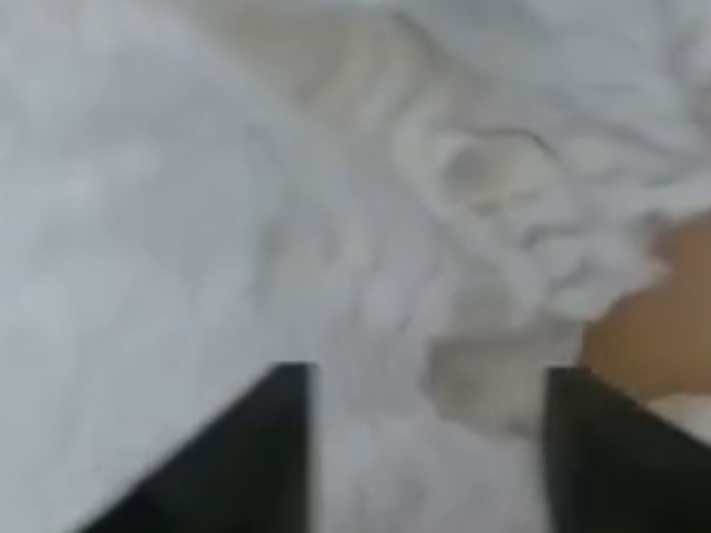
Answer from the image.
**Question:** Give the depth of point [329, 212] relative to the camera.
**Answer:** 0.186 metres

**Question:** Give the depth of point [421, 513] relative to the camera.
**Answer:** 0.173 metres

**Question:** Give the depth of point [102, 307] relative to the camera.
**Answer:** 0.187 metres

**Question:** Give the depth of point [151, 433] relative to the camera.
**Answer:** 0.178 metres

